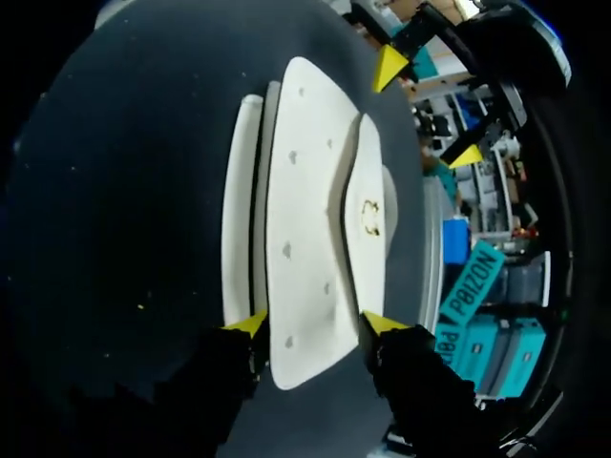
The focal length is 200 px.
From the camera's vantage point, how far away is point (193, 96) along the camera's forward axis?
0.326 feet

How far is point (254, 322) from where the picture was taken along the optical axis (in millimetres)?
85

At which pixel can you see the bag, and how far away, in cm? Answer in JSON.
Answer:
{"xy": [311, 229], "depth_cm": 10.4}

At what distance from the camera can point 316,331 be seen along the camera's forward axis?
10.4 centimetres

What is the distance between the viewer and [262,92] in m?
0.14

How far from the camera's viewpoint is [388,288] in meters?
0.30

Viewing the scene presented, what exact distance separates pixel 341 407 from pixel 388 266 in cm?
22.9

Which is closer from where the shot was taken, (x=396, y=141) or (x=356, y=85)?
(x=356, y=85)

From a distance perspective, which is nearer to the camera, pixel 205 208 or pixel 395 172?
pixel 205 208

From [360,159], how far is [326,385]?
23.5cm

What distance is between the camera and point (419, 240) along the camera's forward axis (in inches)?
16.97

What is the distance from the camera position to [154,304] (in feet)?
0.28

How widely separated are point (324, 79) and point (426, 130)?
2138 millimetres

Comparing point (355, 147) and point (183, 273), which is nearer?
point (183, 273)

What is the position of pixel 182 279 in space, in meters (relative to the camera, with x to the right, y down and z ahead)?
(-0.081, 0.025, 0.102)

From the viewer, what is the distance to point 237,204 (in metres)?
0.13

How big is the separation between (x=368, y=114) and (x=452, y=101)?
11.421 feet

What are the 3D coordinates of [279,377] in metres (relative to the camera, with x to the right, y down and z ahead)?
(-0.019, 0.072, 0.085)
